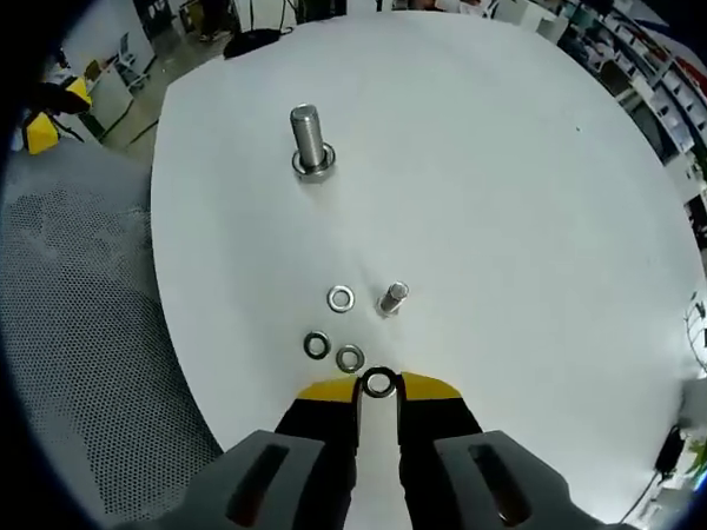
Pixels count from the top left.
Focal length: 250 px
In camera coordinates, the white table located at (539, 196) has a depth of 20.0 cm.
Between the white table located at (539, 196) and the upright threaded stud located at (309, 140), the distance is 22.9 cm.
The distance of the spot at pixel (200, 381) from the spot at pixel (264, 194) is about 17.1 cm.
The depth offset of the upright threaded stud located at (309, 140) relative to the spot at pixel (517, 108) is -7.7 cm.
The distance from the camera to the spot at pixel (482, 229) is 19.0 cm.
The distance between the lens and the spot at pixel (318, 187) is 20.5 cm.
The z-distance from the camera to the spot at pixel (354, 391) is 8.7 cm.
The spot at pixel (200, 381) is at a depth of 16.2 cm.
